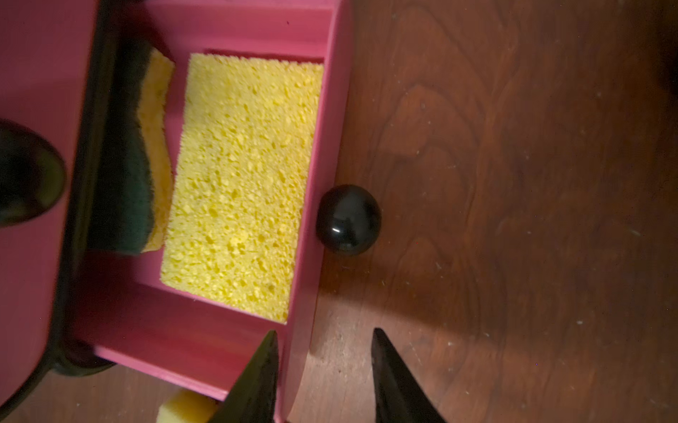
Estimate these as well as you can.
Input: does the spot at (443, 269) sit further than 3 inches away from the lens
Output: yes
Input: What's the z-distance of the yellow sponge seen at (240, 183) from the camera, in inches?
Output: 4.8 inches
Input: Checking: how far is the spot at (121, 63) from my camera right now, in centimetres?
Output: 11.5 centimetres
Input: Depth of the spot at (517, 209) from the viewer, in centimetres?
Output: 11.8 centimetres
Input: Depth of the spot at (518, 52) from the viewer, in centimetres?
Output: 11.7 centimetres
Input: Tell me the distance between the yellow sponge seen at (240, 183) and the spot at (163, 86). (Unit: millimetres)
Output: 72 millimetres
